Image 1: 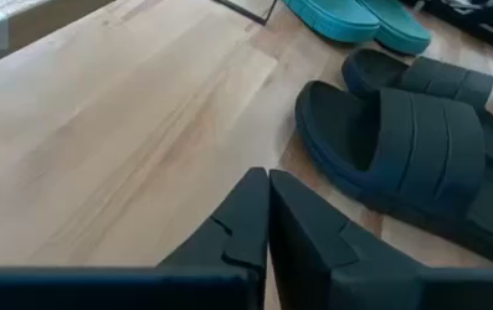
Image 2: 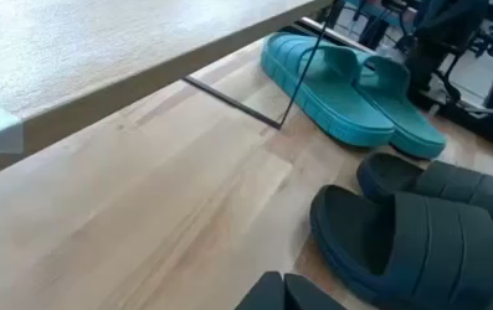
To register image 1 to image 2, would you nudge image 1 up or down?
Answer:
Down.
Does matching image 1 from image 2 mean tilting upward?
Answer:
No.
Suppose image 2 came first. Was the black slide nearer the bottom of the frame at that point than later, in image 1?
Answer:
Yes.
